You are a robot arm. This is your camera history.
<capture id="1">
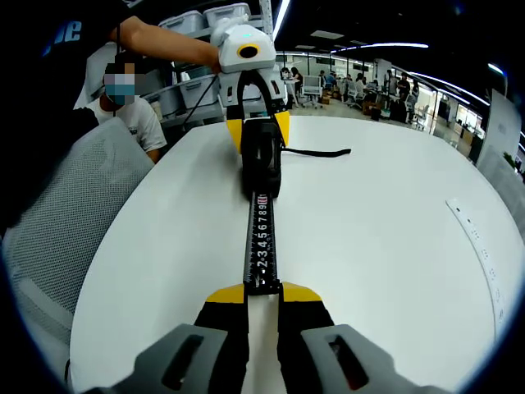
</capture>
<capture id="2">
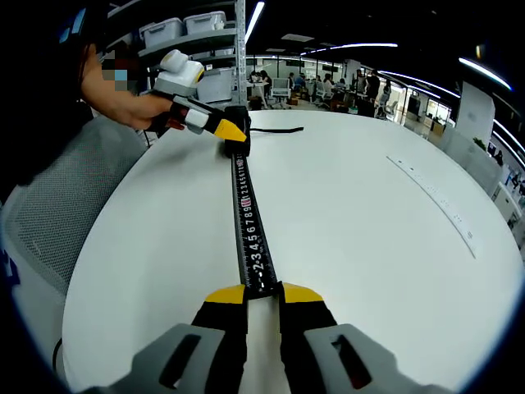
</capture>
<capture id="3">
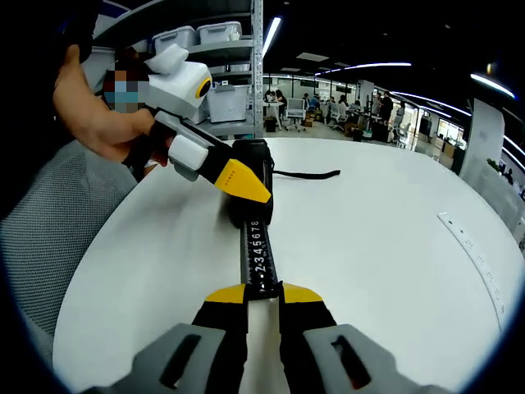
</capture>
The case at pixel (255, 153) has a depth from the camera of 17 cm.
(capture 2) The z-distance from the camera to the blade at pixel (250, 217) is 17 cm.
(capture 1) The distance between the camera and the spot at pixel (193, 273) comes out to 14 cm.
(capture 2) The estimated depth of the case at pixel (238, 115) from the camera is 26 cm.
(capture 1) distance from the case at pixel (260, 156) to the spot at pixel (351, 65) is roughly 643 cm
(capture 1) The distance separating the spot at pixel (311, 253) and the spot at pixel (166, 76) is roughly 322 cm.
